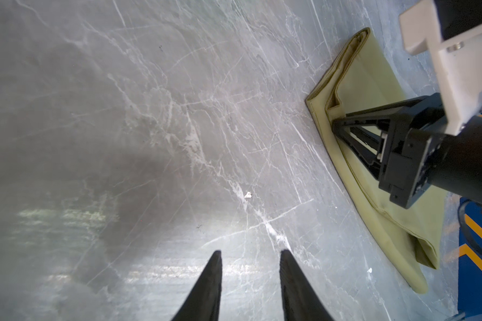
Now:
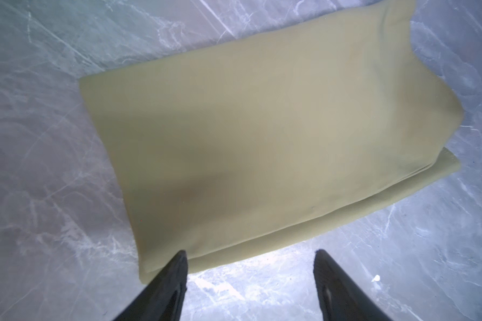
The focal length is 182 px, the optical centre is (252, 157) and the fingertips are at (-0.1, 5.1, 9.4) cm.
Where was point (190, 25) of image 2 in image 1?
[305, 25]
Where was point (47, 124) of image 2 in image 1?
[200, 45]
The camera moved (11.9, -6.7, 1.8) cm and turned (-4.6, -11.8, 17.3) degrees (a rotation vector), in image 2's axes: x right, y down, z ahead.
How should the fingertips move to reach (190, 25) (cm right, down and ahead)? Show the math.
In image 1: (305, 25)
Lens distortion: small
Without the rotation = (305, 25) rotated by (4.6, 11.8, -17.3) degrees = (302, -26)
Shift in x = 302 − 190 = 112 px
Pixels from centre = 302 − 252 = 50 px
Depth = (focal length × move right − pixels from centre × move ahead) / shift = (182 × 11.9 − 50 × 1.8) / 112 = (2165.8 − 90) / 112 = 2075.8 / 112 = 18.5 cm
Right of the camera ≈ -6.3 cm
Down from the camera ≈ -12.5 cm
From the fingertips = (right, down, depth) − fingertips = (-6.3, -12.5, 18.5) − (-0.1, 5.1, 9.4) = (-6.2, -17.6, 9.1) cm
Between the fingers? no
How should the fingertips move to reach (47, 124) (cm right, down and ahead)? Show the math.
In image 1: (200, 45)
Lens distortion: small
Without the rotation = (200, 45) rotated by (4.6, 11.8, -17.3) degrees = (204, 46)
Shift in x = 204 − 47 = 157 px
Pixels from centre = 204 − 252 = -48 px
Depth = (focal length × move right − pixels from centre × move ahead) / shift = (182 × 11.9 − (-48) × 1.8) / 157 = (2165.8 − (-86.4)) / 157 = 2252.2 / 157 = 14.3 cm
Right of the camera ≈ -16.2 cm
Down from the camera ≈ -2.4 cm
From the fingertips = (right, down, depth) − fingertips = (-16.2, -2.4, 14.3) − (-0.1, 5.1, 9.4) = (-16.1, -7.5, 4.9) cm
Between the fingers? no
